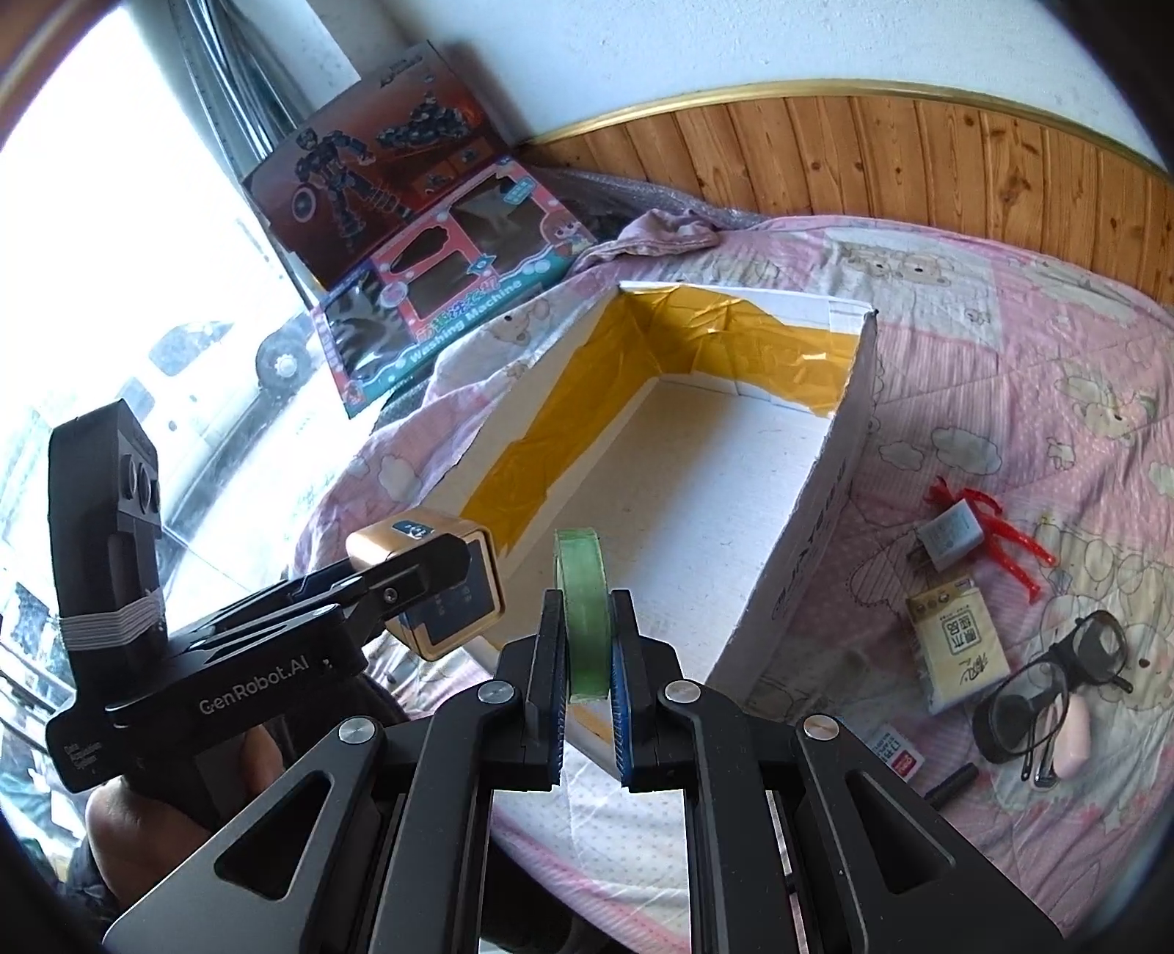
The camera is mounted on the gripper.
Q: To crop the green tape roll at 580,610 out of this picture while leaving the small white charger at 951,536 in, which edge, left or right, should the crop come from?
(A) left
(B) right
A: A
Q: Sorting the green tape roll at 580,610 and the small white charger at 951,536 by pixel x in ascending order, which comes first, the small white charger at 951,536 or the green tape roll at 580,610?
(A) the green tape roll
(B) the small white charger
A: A
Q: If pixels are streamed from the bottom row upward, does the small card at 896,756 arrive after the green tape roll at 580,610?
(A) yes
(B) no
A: B
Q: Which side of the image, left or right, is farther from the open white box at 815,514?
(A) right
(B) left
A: B
